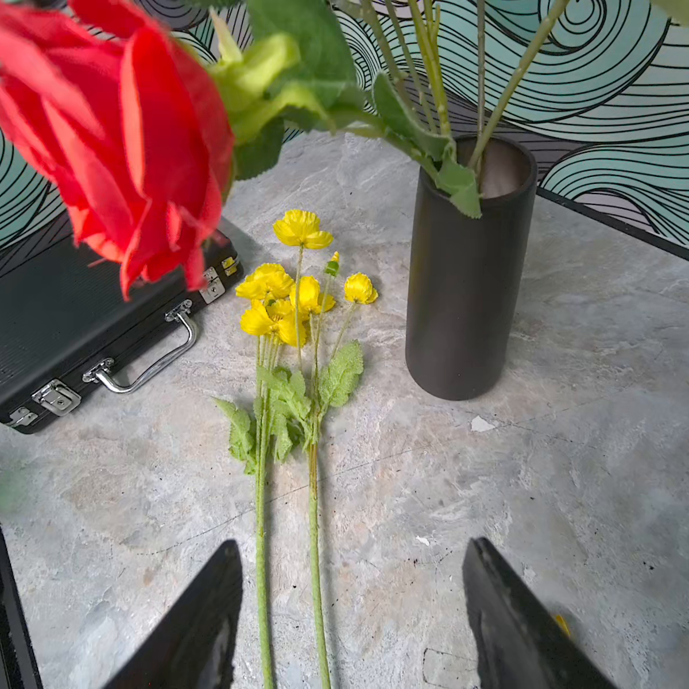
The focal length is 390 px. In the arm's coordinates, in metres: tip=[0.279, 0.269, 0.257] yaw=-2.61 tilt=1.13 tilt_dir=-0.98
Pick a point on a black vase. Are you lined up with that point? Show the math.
Black vase: pixel (468, 254)
Spot straight below the gripper: (382, 630)
Gap right in the picture: about 0.071 m
Gap up in the picture: about 0.182 m
Picture right, in the arm's axes = (cos(yaw), sin(yaw)) = (cos(-2.61), sin(-2.61)) = (-0.862, -0.507)
Picture up, in the arm's axes = (-sin(yaw), cos(yaw)) = (0.507, -0.862)
Move = gap right * picture right + gap up * picture up = 0.071 * (-0.862, -0.507) + 0.182 * (0.507, -0.862) = (0.031, -0.193) m
New position = tip + move = (0.279, 0.269) + (0.031, -0.193) = (0.310, 0.076) m
Distance to move = sqrt(0.031^2 + (-0.193)^2) = 0.195 m
Lined up (within 0.02 m)? 0.195 >= 0.02, so no
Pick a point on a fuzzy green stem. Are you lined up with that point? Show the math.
Fuzzy green stem: pixel (479, 151)
Spot straight below the gripper: (382, 630)
Gap right in the picture: about 0.083 m
Gap up in the picture: about 0.234 m
Picture right, in the arm's axes = (cos(yaw), sin(yaw)) = (cos(-2.61), sin(-2.61)) = (-0.862, -0.507)
Picture up, in the arm's axes = (-sin(yaw), cos(yaw)) = (0.507, -0.862)
Move = gap right * picture right + gap up * picture up = 0.083 * (-0.862, -0.507) + 0.234 * (0.507, -0.862) = (0.047, -0.244) m
New position = tip + move = (0.279, 0.269) + (0.047, -0.244) = (0.326, 0.025) m
Distance to move = sqrt(0.047^2 + (-0.244)^2) = 0.248 m
Lined up (within 0.02 m)? 0.248 >= 0.02, so no
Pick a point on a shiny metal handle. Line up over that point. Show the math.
Shiny metal handle: pixel (96, 374)
Spot straight below the gripper: (382, 630)
Gap right in the picture: about -0.304 m
Gap up in the picture: about 0.213 m
Picture right, in the arm's axes = (cos(yaw), sin(yaw)) = (cos(-2.61), sin(-2.61)) = (-0.862, -0.507)
Picture up, in the arm's axes = (-sin(yaw), cos(yaw)) = (0.507, -0.862)
Move = gap right * picture right + gap up * picture up = -0.304 * (-0.862, -0.507) + 0.213 * (0.507, -0.862) = (0.370, -0.029) m
New position = tip + move = (0.279, 0.269) + (0.370, -0.029) = (0.649, 0.240) m
Distance to move = sqrt(0.370^2 + (-0.029)^2) = 0.371 m
Lined up before the move (within 0.02 m)? 0.371 >= 0.02, so no
